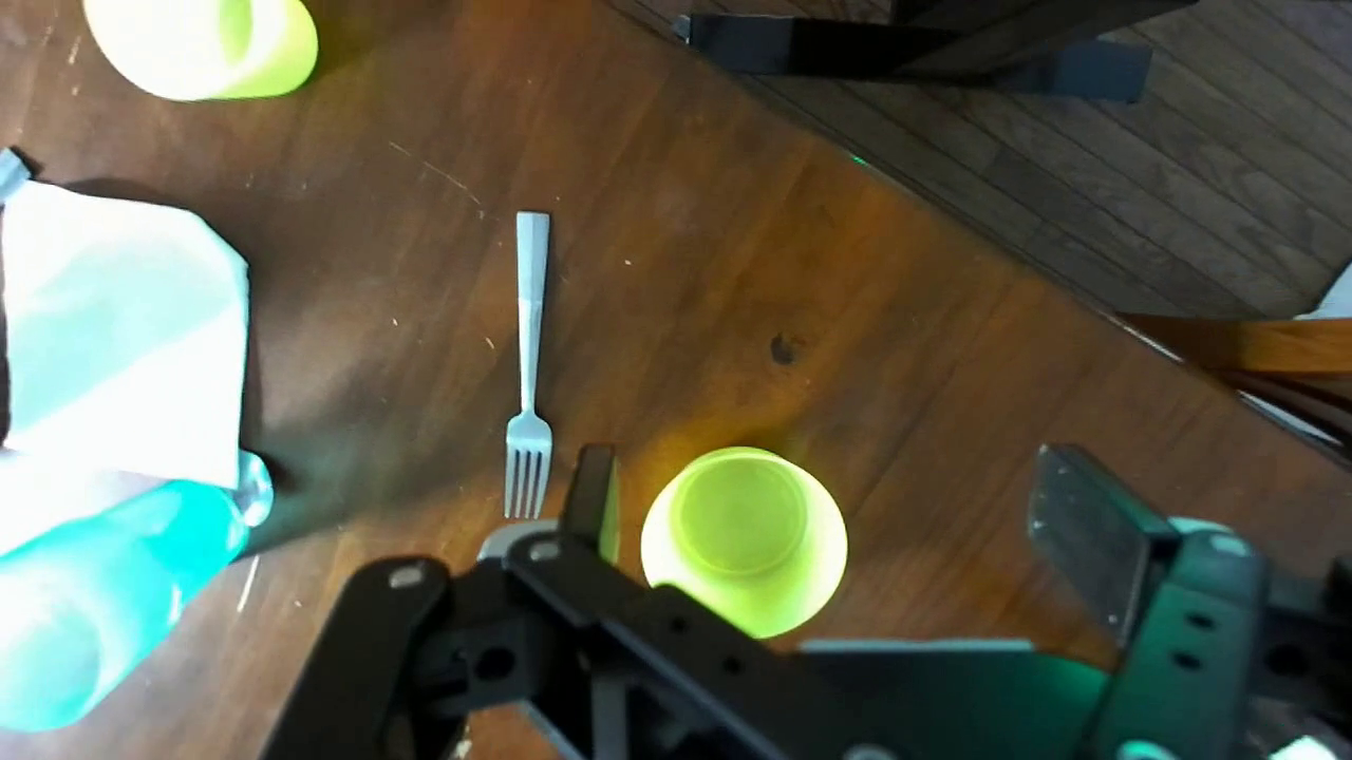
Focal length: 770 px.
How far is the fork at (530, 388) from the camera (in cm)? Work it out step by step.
Real size ≈ 19.3 cm
Endpoints: (527, 519), (535, 214)
Size in the image = √((535 − 527)² + (519 − 214)²) = 305 px
Depth = focal length × real size ÷ size in the image = 770 × 19.3 ÷ 305 = 48.7 cm
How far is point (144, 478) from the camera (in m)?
0.497
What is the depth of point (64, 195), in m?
0.451
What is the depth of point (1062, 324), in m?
0.464
